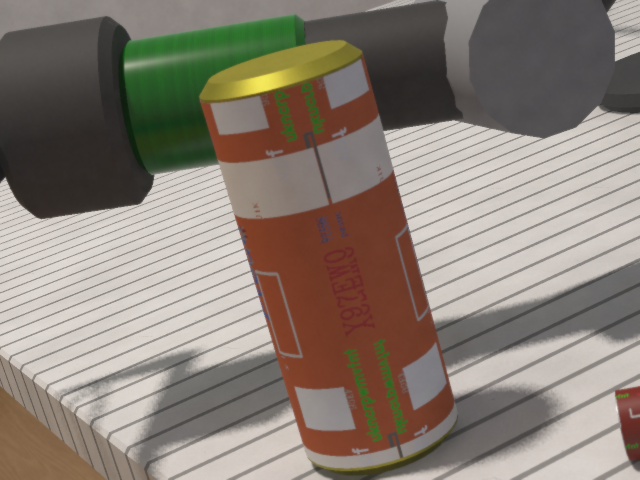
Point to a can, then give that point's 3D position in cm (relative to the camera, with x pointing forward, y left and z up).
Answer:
(331, 256), at (41.9, -0.4, -0.5)

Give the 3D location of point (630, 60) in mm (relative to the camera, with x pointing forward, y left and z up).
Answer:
(862, -195, 113)

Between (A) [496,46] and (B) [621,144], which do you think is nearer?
(A) [496,46]

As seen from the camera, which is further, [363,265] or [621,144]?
[621,144]

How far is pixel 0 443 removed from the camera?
2.716 meters

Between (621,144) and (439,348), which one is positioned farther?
(621,144)

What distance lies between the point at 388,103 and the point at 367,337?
10.1cm

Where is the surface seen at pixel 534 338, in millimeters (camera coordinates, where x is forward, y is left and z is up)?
(517, -81, -37)

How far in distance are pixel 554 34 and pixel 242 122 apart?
126 millimetres

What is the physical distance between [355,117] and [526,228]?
0.824ft

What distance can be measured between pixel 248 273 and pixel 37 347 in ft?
0.367

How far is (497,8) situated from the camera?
46.5cm

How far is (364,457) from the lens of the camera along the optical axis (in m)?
0.438

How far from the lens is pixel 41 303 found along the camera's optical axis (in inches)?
29.85

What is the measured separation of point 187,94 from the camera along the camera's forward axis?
0.486m

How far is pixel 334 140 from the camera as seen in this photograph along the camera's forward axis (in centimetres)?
41.2

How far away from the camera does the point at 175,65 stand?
0.488 metres

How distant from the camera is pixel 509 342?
1.706ft
